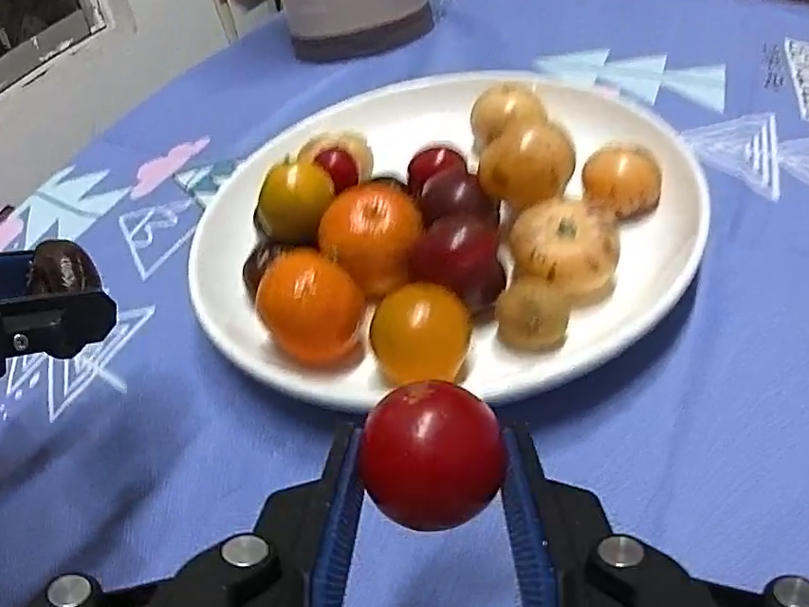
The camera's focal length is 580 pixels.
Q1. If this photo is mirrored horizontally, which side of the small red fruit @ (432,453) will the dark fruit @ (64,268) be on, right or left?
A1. right

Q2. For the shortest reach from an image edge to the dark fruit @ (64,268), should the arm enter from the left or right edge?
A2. left

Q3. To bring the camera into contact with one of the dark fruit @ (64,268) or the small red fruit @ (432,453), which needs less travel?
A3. the small red fruit

